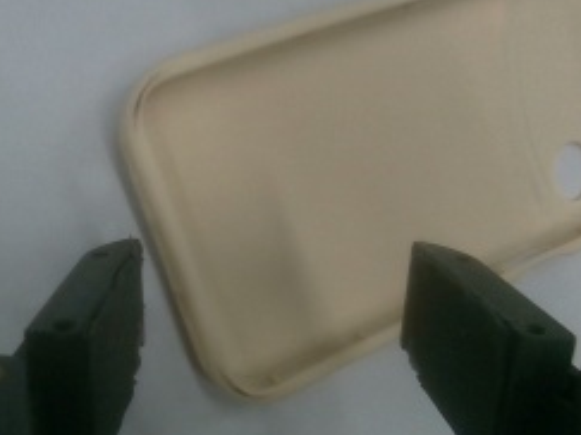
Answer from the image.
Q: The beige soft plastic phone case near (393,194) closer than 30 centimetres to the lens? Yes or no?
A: yes
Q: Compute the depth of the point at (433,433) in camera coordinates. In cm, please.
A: 15.0 centimetres
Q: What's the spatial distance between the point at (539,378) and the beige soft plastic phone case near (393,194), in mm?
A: 76 millimetres
